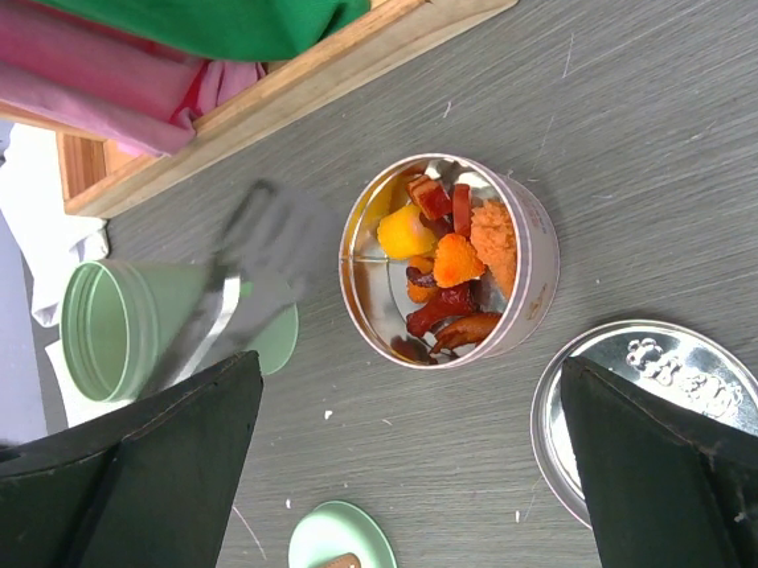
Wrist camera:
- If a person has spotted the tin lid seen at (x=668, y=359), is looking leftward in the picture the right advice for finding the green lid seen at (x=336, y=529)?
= yes
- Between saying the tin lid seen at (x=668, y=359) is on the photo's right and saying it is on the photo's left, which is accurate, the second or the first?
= the first
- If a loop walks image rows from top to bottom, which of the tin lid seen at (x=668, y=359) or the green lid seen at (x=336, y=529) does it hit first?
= the tin lid
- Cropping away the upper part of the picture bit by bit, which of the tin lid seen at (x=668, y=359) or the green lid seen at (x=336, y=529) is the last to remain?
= the green lid
